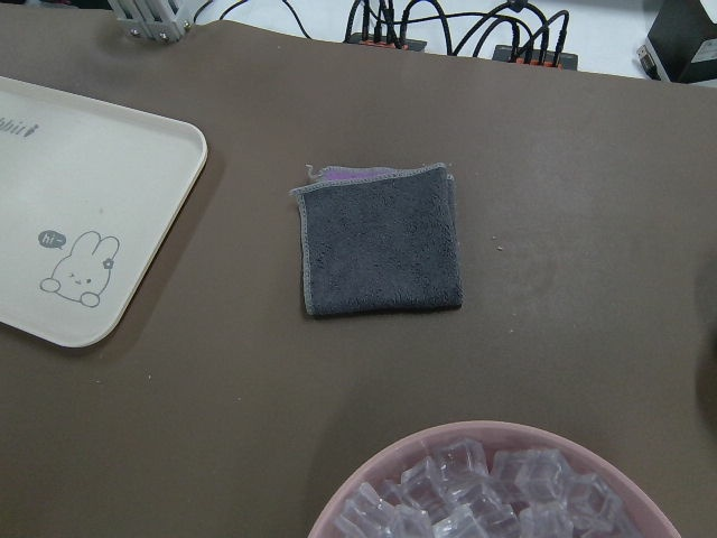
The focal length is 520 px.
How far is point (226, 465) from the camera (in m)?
0.37
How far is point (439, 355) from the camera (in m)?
0.39
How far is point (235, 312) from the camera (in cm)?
41.5
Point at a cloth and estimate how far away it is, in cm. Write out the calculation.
Position in the image: (379, 243)
Opposite edges: (302, 244), (455, 232)
Span in the image = √((455 - 302)² + (244 - 232)²) = 153 px
True span ≈ 12.4 cm
Depth = focal length × true span / span in the image = 520 × 12.4 / 153 = 42.1 cm
